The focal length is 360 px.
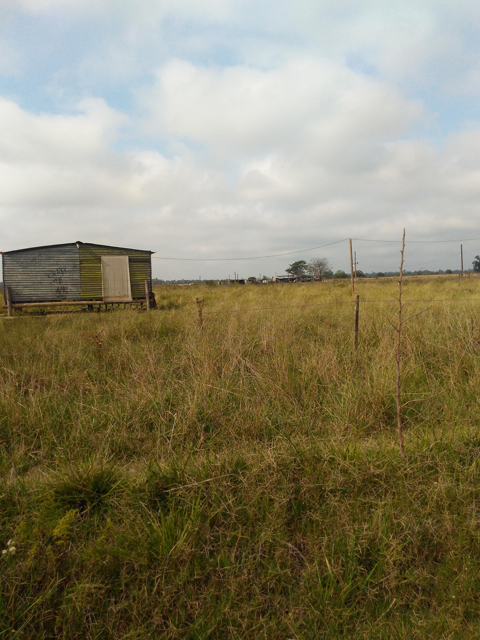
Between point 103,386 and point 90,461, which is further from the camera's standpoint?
point 103,386

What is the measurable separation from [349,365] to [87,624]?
393 centimetres

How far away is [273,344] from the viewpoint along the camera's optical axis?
543 centimetres

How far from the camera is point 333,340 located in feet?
20.1

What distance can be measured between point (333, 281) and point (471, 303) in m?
33.9

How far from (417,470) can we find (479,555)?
67cm

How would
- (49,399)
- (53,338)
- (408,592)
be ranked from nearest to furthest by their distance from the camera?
(408,592)
(49,399)
(53,338)

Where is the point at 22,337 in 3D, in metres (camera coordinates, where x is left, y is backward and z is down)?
(4.19, -7.00, 0.33)

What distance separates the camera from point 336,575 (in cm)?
201

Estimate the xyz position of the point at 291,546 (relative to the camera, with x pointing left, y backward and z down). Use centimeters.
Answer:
(-31, -217, 136)

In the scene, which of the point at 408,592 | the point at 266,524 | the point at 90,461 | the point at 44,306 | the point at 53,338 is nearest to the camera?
the point at 408,592

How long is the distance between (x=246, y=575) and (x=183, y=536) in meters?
0.42

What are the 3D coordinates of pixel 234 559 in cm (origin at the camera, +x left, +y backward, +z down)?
(3, -211, 139)

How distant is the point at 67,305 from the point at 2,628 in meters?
16.9

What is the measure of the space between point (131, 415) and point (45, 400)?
1083 mm

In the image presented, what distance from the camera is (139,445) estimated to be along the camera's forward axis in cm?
332

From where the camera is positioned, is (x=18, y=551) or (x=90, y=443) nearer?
(x=18, y=551)

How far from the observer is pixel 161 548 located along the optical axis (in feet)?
6.89

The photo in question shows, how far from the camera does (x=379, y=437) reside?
3355 millimetres

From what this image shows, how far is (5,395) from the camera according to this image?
397cm

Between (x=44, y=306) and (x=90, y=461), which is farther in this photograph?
(x=44, y=306)

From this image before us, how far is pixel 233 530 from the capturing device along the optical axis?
2.29 metres

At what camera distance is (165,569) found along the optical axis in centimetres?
201
